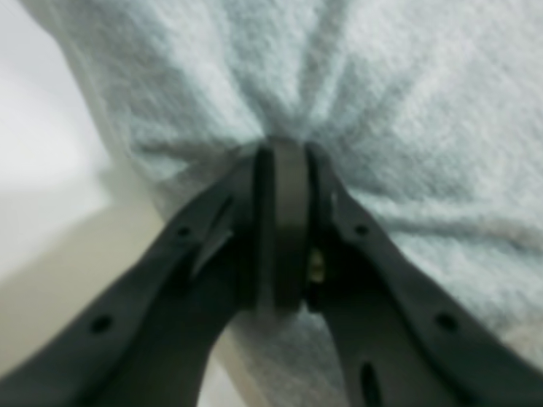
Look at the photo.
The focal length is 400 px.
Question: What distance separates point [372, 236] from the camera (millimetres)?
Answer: ~84 mm

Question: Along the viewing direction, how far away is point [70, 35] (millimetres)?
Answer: ~107 mm

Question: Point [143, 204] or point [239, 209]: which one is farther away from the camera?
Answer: Point [143, 204]

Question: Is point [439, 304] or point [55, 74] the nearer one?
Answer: Point [439, 304]

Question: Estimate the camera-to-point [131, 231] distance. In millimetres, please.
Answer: ~118 mm

